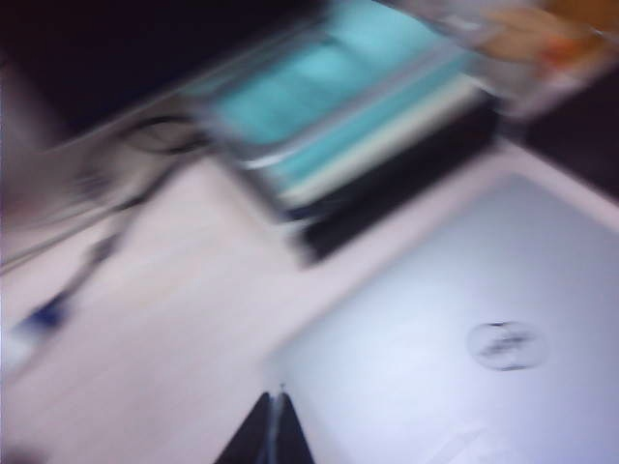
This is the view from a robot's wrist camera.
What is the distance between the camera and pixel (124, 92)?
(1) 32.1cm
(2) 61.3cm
1
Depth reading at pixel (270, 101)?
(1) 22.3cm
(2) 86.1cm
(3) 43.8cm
3
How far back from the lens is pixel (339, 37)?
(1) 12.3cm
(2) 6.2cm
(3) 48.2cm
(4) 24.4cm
3
